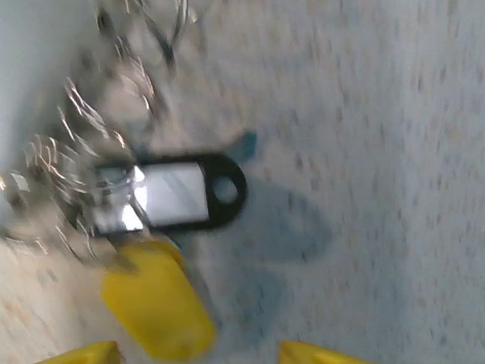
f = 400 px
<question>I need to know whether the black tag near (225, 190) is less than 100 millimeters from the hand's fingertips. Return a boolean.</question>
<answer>True</answer>
